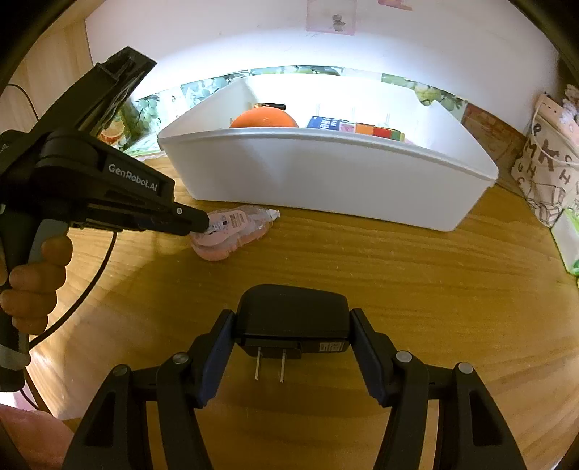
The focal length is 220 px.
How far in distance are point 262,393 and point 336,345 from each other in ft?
0.206

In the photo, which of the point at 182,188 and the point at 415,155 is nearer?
the point at 415,155

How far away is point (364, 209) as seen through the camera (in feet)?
0.605

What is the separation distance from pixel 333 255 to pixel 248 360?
10.2cm

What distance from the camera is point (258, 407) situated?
115mm

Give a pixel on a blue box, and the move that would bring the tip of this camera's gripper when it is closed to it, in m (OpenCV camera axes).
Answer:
[324, 122], offset (0.039, -0.205, 0.118)

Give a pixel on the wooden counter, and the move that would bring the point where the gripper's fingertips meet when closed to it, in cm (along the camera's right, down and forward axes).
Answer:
[362,253], offset (5.5, -3.8, 4.7)

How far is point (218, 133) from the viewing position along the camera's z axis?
0.464ft

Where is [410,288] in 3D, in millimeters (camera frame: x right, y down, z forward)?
(91, 26, 157)

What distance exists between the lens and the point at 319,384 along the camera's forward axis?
123mm

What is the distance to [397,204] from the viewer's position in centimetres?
16.9

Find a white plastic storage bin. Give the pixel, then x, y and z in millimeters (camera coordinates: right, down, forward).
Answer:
[325,181], at (26, -58, 167)

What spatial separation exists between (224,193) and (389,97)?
0.950 feet

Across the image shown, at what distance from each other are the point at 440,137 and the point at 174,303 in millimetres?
347

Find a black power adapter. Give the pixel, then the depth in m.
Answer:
(291, 311), 0.102 m

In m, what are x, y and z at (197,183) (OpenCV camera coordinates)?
(-0.093, -0.070, 0.195)

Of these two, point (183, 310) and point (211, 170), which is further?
point (211, 170)

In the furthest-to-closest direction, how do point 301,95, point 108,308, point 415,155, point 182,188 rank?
point 301,95 > point 182,188 > point 108,308 > point 415,155

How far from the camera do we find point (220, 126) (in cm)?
25.5

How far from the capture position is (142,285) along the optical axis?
167mm

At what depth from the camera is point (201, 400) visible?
0.186ft
